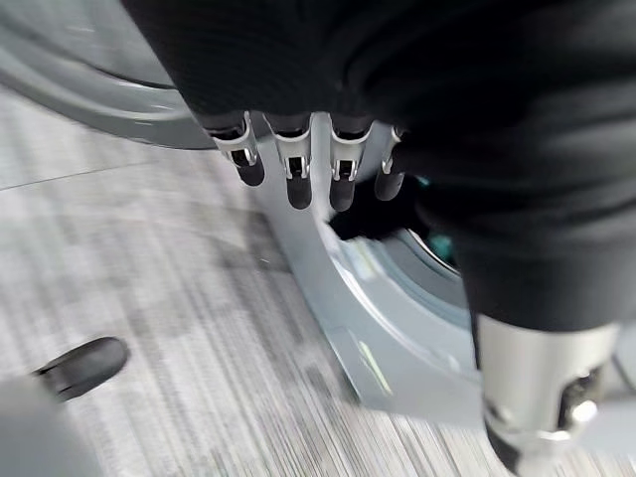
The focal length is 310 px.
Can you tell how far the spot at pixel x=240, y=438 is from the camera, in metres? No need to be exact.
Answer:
0.55 m, roughly.
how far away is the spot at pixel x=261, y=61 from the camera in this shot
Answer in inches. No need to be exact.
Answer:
3 in.
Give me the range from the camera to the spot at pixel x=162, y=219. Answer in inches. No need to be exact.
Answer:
24 in.
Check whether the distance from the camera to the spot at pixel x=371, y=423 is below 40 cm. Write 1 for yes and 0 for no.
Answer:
0
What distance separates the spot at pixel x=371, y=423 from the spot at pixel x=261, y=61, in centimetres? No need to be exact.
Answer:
Just about 73 cm.
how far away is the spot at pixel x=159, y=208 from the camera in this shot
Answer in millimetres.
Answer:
Estimated at 617 mm.
